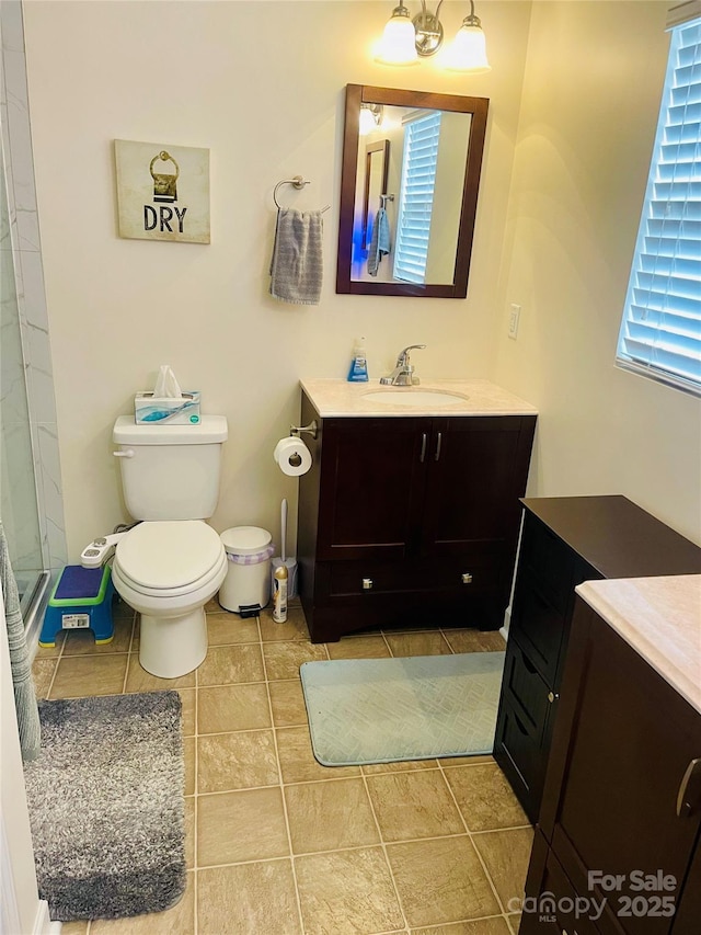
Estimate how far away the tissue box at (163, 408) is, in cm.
261.5
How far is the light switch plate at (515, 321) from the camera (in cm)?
276.2
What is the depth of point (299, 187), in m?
2.600
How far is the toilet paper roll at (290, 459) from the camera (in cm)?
260.4
